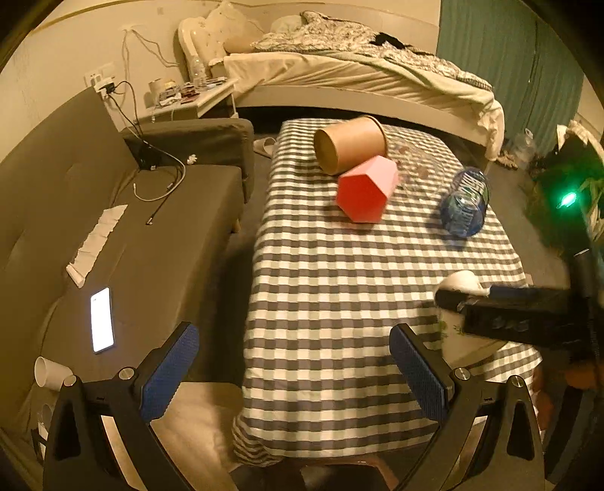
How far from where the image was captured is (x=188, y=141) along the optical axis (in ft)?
2.21

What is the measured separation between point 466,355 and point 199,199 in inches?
26.64

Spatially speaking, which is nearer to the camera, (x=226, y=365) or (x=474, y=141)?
(x=226, y=365)

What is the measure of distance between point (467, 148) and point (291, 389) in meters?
2.10

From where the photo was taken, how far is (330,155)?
11.81 inches

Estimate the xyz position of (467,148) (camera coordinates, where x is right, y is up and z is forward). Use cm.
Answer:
(143.4, 90.2, 134.0)

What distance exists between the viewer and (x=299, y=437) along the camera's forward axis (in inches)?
5.93

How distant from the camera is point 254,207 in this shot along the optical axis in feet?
3.31

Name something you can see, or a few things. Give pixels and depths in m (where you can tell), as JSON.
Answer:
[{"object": "bed", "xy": [359, 76], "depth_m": 0.965}, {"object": "grey sofa", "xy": [144, 242], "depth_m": 0.533}, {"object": "brown paper cup", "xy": [349, 145], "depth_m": 0.281}, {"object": "pink hexagonal cup", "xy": [366, 189], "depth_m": 0.240}, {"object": "blue water bottle", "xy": [466, 202]}, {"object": "lit phone", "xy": [102, 319], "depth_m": 0.395}]

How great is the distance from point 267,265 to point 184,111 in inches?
36.16

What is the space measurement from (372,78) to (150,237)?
1333 millimetres

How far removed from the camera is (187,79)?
1051 mm

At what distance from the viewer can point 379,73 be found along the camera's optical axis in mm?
921

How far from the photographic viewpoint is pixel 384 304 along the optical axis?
0.22 m

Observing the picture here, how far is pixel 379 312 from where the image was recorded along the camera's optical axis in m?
0.21

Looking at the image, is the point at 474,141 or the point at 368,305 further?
the point at 474,141

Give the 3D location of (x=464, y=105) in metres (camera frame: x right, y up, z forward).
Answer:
(1.048, 0.933, 0.887)

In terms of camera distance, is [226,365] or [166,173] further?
[166,173]
